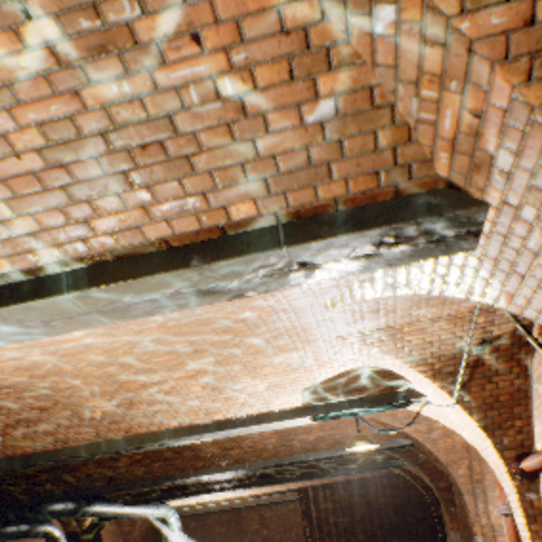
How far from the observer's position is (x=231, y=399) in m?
7.61

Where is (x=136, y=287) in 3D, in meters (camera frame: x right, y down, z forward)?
(-0.76, 0.12, 3.53)

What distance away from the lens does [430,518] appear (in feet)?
66.9

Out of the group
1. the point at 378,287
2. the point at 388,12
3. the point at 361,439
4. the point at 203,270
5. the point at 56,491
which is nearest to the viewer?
the point at 388,12

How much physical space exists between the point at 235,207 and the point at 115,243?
694mm

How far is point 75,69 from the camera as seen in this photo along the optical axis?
2.60 m

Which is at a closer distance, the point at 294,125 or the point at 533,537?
the point at 294,125

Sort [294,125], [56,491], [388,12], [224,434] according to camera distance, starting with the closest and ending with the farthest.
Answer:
[388,12] < [294,125] < [224,434] < [56,491]

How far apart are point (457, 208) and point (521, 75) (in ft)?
2.90

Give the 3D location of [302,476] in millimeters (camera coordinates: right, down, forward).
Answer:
(931, 6081, 17126)

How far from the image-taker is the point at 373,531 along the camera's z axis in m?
20.6

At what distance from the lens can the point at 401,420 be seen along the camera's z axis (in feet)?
36.7

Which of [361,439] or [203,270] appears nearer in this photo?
[203,270]

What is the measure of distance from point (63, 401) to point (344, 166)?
5.37 meters

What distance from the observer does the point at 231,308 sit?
5073mm

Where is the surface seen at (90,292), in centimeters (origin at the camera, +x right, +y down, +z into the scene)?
(-102, 15, 351)

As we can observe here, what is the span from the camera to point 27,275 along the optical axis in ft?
11.6

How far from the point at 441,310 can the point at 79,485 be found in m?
10.1

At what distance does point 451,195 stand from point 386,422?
8.67 metres

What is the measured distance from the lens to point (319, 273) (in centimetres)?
371

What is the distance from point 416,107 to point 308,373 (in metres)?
4.75

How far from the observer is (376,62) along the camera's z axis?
8.80 ft

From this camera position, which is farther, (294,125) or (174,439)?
(174,439)
